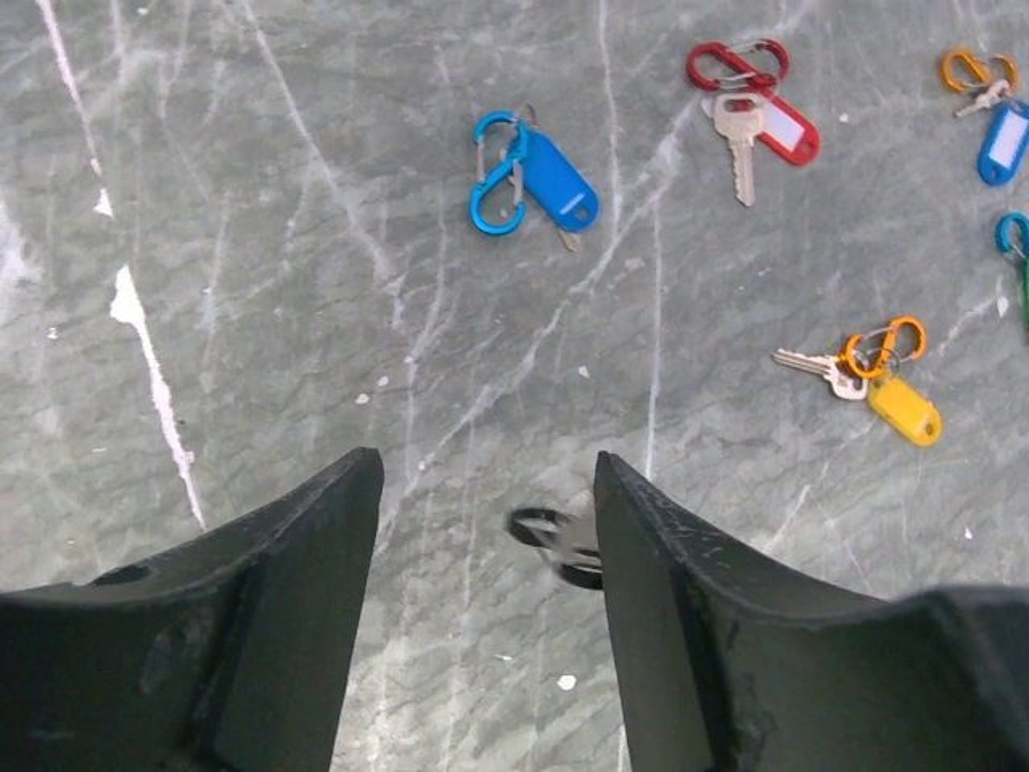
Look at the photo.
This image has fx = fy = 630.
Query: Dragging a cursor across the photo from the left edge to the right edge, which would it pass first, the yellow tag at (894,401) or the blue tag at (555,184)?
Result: the blue tag
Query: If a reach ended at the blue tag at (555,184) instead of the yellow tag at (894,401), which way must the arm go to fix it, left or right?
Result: right
